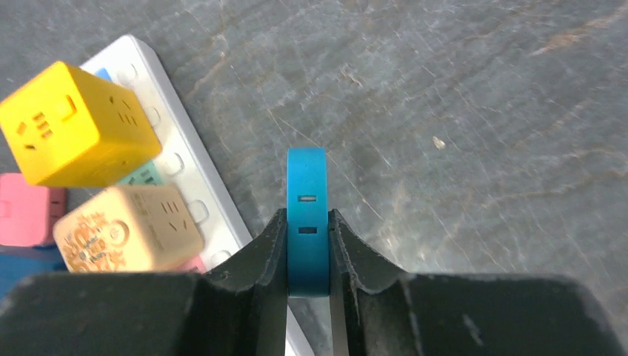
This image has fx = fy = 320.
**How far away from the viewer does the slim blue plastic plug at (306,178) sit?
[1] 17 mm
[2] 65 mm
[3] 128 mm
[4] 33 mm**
[3]

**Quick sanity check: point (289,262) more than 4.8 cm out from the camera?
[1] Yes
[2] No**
[1]

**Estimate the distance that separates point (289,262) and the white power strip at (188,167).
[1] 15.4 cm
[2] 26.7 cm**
[1]

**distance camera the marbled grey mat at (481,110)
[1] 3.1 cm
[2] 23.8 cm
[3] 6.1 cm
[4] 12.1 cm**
[2]

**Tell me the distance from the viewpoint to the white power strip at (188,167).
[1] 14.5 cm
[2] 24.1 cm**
[2]

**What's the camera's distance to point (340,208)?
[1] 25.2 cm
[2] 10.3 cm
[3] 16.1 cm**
[1]

